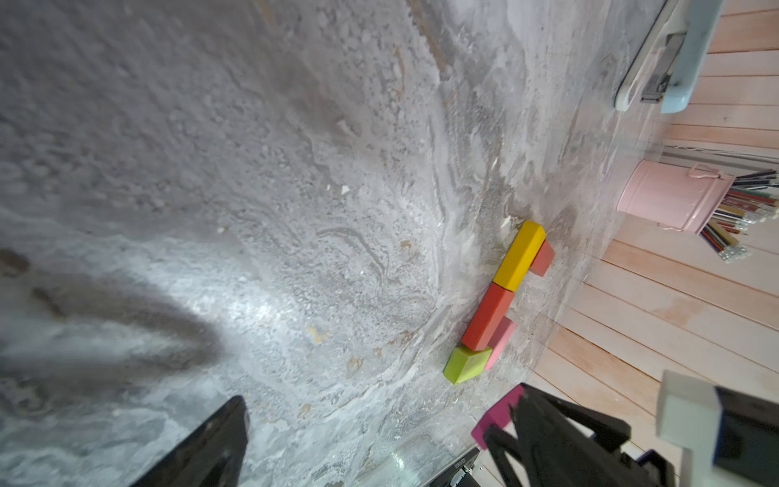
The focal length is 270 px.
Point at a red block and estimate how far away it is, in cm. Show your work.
Pixel: (496, 301)
Endpoints: (471, 349), (503, 288)
Size in pixels = √((503 − 471)² + (349 − 288)²) = 69 px
Actual size ≈ 6.0 cm
Depth = focal length × actual size / size in pixels = 270 × 6.0 / 69 = 23.5 cm
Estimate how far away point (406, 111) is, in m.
0.112
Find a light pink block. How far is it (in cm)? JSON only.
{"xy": [501, 335], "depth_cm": 28.7}
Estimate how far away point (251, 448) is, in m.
0.133
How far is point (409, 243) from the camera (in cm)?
14.9
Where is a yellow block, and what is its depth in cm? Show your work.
Pixel: (531, 235)
Endpoints: (503, 287), (537, 224)
Size in pixels = √((537 − 503)² + (287 − 224)²) = 72 px
Actual size ≈ 5.9 cm
Depth = focal length × actual size / size in pixels = 270 × 5.9 / 72 = 22.1 cm
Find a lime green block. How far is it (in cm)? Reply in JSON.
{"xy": [466, 362], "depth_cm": 24.8}
